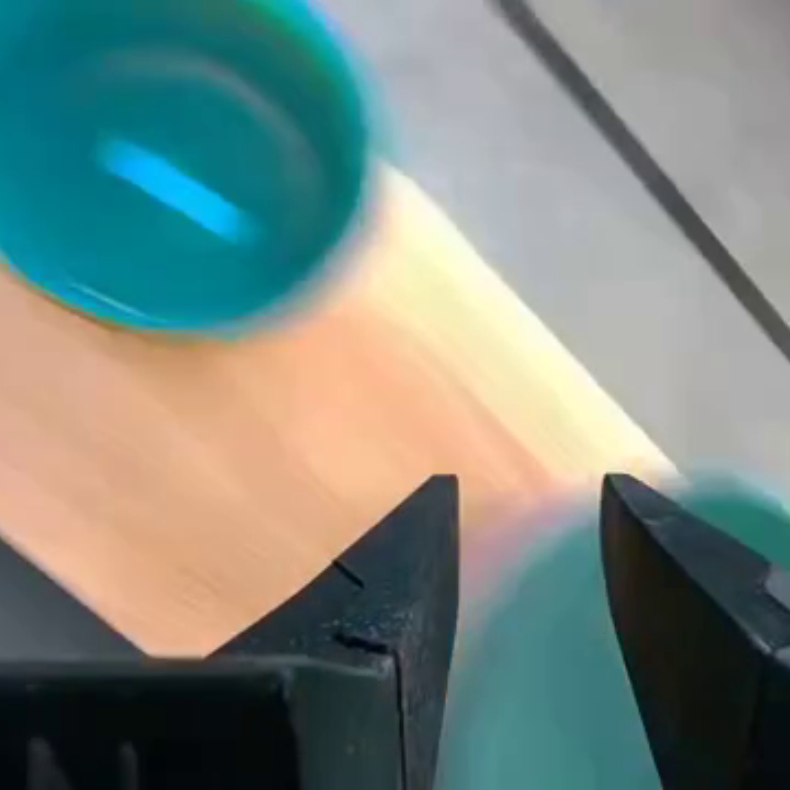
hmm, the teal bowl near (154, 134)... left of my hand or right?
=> left
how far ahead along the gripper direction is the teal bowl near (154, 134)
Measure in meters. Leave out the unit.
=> 0.168
